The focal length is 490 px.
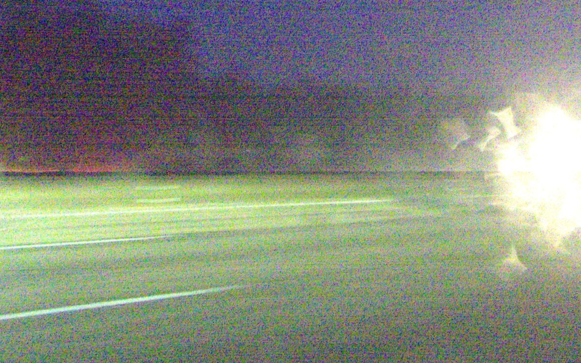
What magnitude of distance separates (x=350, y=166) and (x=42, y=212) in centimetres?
1088

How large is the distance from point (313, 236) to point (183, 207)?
15.1ft

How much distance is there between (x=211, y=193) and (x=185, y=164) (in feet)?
10.2

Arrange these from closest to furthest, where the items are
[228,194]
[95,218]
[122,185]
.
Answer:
1. [95,218]
2. [122,185]
3. [228,194]

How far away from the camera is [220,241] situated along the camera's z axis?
8188 mm

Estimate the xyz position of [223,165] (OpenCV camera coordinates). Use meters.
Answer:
(-2.24, -0.55, 17.46)

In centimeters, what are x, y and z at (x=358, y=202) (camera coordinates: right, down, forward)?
(187, 56, 1333)

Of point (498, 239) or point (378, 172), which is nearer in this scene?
point (498, 239)

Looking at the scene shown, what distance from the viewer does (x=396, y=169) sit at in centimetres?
2033

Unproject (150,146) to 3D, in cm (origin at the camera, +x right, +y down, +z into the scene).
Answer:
(-1332, -328, 4942)

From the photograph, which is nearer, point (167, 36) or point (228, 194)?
point (228, 194)

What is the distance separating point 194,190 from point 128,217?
3.21 metres

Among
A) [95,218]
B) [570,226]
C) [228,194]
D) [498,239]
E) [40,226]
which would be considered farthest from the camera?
[228,194]

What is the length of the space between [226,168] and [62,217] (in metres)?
7.03

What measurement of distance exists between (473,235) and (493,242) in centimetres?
68

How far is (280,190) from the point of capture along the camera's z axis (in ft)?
49.2

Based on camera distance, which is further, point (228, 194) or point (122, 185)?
point (228, 194)

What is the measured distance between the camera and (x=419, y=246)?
7528 millimetres

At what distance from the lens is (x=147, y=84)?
44.8m

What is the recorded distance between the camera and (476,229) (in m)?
9.24

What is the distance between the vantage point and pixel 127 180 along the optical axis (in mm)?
13522

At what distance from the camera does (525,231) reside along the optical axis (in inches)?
354

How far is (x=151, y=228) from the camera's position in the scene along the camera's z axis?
9470 mm
